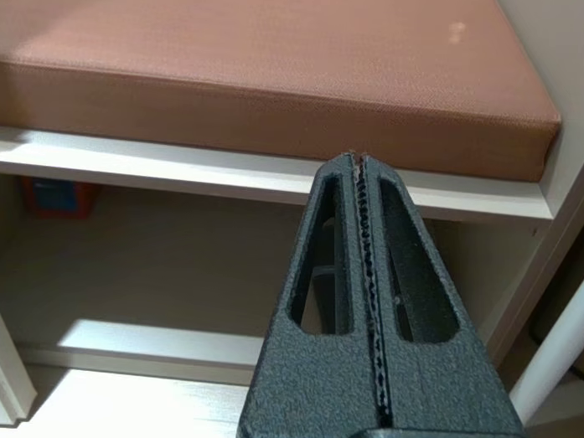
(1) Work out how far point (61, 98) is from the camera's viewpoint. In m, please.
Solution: 0.579 m
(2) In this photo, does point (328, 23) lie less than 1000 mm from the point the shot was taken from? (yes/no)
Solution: yes
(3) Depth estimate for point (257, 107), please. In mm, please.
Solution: 570 mm
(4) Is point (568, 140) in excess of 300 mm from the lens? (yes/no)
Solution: yes
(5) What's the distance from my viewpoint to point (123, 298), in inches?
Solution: 34.7 in
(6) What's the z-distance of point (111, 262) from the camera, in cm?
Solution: 92.4 cm
